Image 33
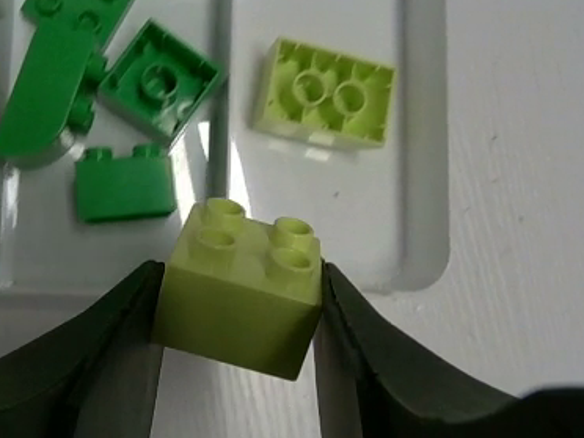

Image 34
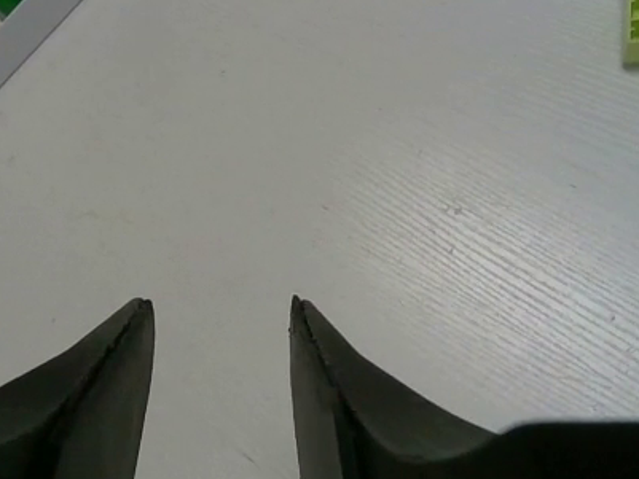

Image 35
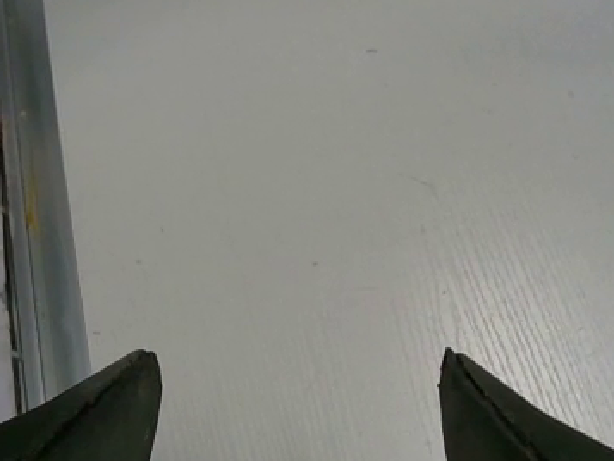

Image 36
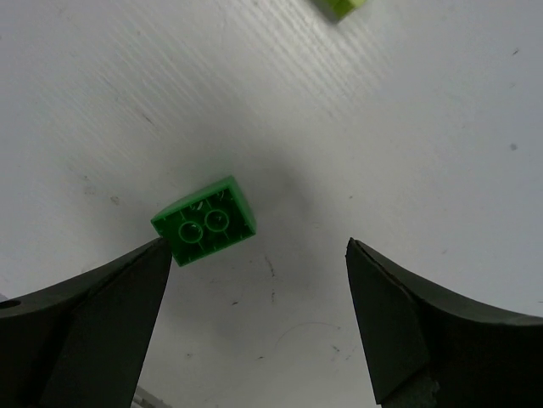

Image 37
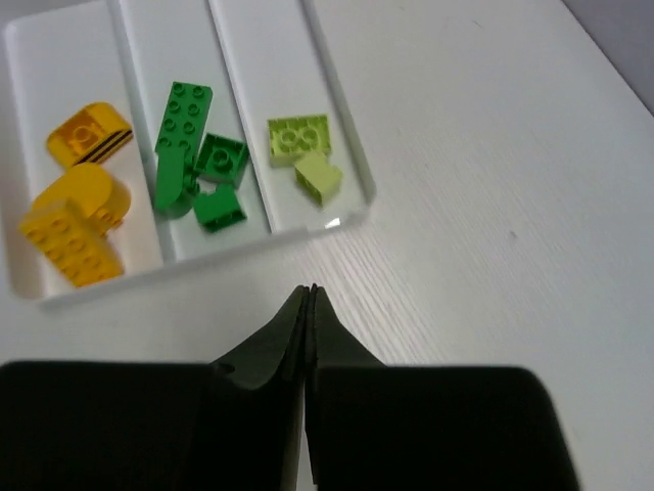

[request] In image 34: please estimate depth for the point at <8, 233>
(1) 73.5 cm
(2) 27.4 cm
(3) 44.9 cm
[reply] 3
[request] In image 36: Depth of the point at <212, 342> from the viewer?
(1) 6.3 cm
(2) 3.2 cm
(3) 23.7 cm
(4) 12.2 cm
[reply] 3
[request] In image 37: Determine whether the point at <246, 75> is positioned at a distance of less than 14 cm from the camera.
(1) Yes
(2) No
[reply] 2
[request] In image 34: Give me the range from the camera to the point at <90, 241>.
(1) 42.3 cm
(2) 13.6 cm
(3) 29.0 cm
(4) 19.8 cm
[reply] 1
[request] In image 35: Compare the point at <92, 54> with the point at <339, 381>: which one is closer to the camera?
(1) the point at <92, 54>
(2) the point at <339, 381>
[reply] 2
